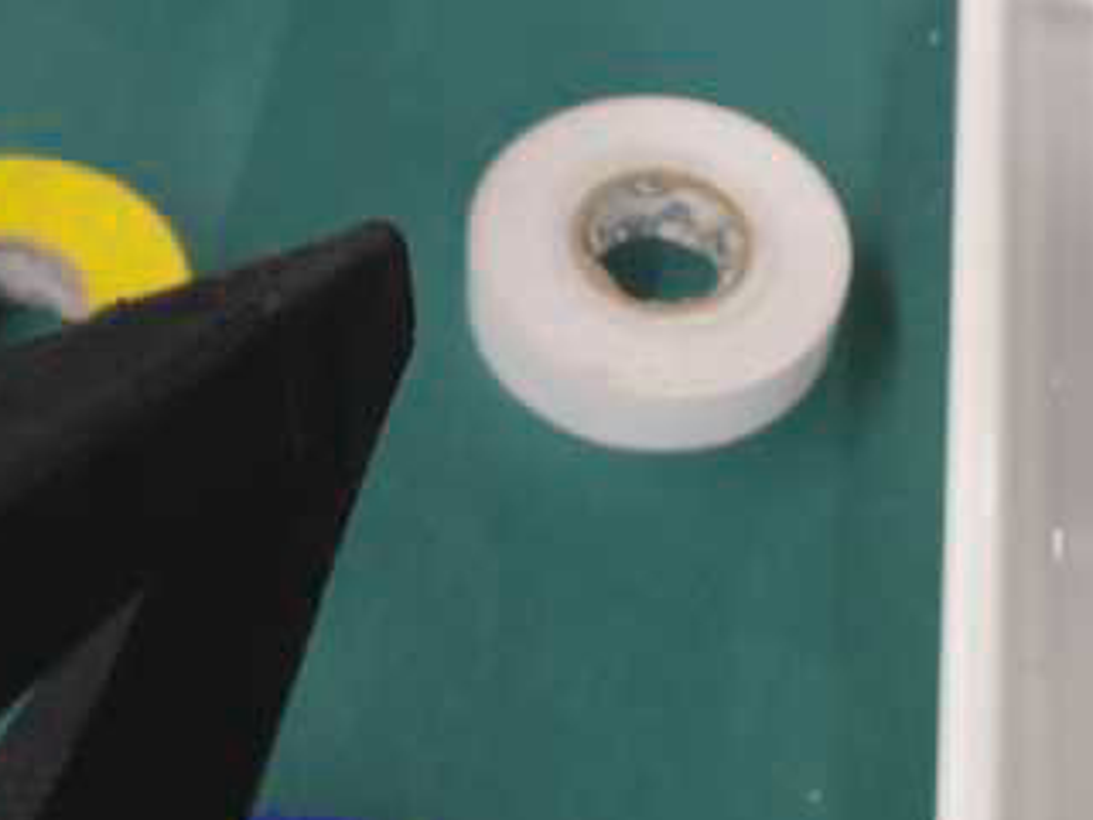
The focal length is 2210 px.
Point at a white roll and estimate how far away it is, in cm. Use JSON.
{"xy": [640, 374], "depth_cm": 41.9}
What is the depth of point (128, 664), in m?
0.12
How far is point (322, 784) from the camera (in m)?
0.38
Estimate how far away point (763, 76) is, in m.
0.50
